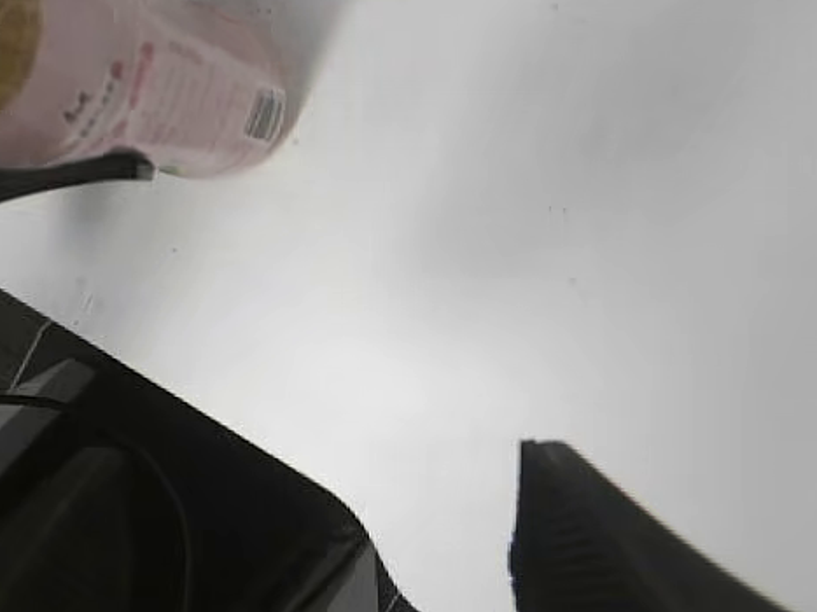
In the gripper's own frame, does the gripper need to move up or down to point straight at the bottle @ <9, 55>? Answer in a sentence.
For pointing at the bottle @ <9, 55>, the required vertical shift in the gripper's own frame is up.
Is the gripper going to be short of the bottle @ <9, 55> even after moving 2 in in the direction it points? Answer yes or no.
yes
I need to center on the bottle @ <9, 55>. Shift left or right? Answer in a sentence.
Relative to my fingers, the bottle @ <9, 55> is on my left.
